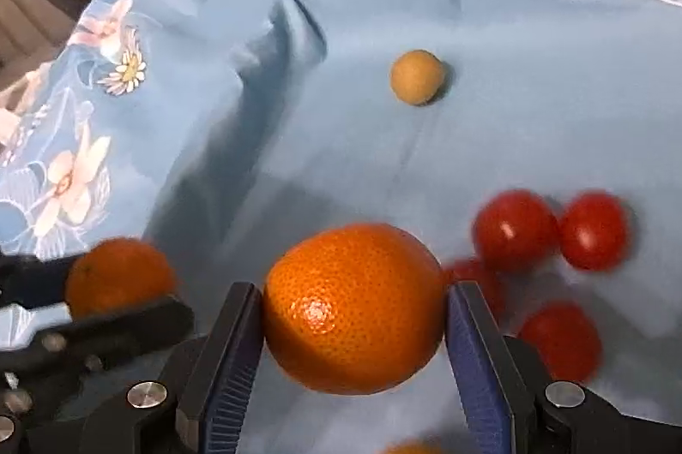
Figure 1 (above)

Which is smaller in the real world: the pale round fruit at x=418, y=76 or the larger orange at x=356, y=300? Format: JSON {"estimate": "pale round fruit"}
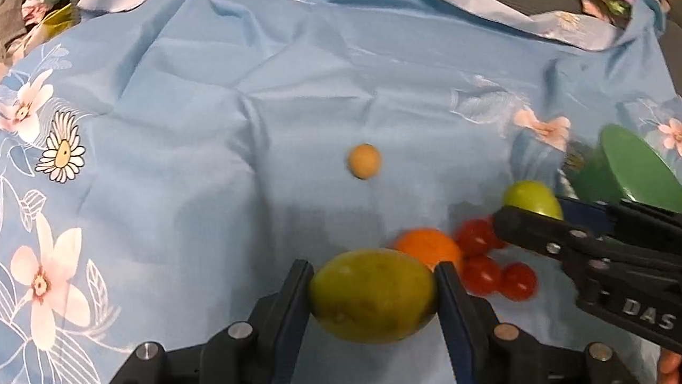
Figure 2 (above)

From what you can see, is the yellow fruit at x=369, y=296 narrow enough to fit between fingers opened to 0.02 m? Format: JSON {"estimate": false}
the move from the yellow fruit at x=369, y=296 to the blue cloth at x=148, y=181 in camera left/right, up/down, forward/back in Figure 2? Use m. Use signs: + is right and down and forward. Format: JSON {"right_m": -0.155, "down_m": -0.039, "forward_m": 0.083}
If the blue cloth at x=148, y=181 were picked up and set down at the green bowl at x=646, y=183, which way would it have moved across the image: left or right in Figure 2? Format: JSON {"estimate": "right"}
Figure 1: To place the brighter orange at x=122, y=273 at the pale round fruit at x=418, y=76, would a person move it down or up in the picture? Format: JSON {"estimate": "up"}
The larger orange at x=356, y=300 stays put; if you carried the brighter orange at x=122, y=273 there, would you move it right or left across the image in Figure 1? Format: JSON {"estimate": "right"}
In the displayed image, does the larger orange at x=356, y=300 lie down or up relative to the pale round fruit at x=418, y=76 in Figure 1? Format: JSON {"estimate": "down"}
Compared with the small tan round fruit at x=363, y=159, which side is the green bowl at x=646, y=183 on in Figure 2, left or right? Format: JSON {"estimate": "right"}
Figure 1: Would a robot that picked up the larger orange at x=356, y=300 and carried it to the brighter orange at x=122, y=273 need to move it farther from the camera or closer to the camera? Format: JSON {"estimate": "farther"}
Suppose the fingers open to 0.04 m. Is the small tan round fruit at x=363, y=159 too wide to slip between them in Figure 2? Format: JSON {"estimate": false}
